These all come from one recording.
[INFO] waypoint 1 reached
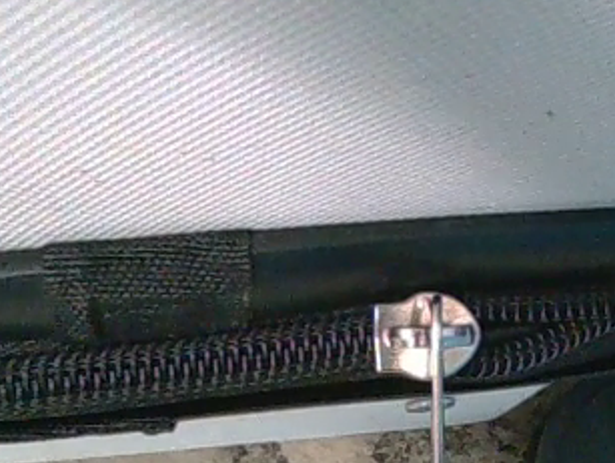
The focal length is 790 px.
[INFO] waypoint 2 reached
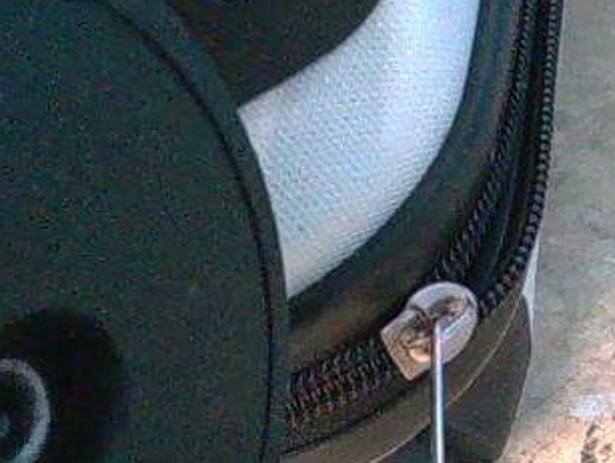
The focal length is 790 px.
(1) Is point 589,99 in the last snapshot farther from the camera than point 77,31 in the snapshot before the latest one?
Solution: Yes
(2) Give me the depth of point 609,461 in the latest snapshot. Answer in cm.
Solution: 18.9
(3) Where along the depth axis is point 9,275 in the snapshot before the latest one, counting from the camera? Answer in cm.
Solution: 9.0
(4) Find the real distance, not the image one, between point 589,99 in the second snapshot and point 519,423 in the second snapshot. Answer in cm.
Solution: 11.4
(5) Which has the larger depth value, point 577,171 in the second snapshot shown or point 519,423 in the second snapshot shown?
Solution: point 577,171 in the second snapshot shown
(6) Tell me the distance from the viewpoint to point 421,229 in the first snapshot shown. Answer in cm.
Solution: 9.5
